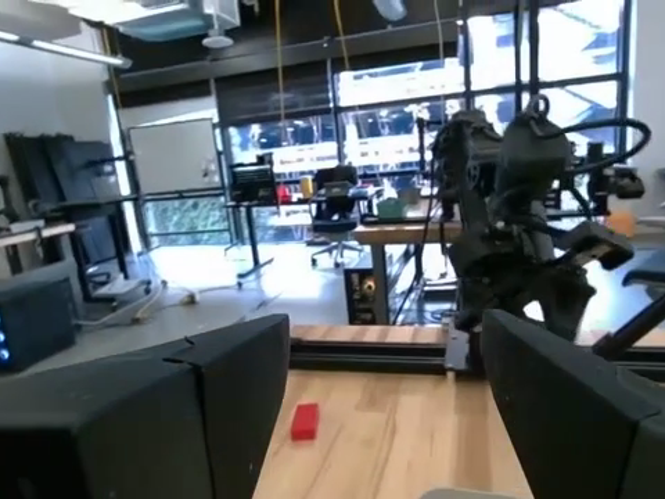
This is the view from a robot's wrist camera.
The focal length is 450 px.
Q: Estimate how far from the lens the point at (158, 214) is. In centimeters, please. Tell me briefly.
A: The point at (158, 214) has a depth from the camera of 528.6 cm.
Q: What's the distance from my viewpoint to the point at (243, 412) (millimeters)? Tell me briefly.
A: In camera coordinates, the point at (243, 412) has a depth of 76 mm.
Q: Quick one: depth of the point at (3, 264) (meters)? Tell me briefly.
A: Along the camera's viewing axis, the point at (3, 264) is 3.687 m out.
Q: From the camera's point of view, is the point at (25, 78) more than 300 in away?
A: No.
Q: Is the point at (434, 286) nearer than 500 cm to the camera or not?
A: Yes.
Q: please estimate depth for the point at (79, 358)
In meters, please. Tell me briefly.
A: Seen from the camera, the point at (79, 358) lies at a depth of 3.045 m.
